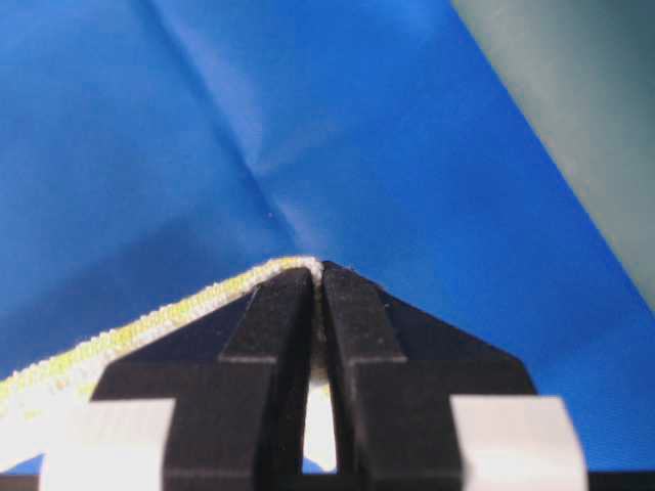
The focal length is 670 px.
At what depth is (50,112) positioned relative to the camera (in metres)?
0.32

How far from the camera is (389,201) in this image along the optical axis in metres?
0.30

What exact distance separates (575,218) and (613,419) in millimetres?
89

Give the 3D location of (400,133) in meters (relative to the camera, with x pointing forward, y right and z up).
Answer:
(0.311, 0.036, 0.057)

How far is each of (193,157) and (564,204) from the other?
17.1 centimetres

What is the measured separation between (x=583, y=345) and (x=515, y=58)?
0.14 meters

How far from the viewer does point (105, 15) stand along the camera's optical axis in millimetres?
329

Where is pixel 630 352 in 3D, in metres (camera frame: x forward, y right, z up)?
(0.285, 0.132, -0.042)

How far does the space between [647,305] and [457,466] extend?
256 millimetres

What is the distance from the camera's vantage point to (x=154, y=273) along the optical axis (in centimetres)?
29.5

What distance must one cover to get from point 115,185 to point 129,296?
53mm

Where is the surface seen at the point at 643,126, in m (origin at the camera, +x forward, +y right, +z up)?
(0.286, 0.138, 0.056)

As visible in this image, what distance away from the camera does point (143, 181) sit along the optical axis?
1.006 feet

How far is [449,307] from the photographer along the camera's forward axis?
0.29m

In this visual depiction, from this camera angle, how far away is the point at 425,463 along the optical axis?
0.225 feet

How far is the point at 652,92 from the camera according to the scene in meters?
0.29

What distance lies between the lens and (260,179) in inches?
12.05

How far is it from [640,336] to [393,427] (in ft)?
0.82
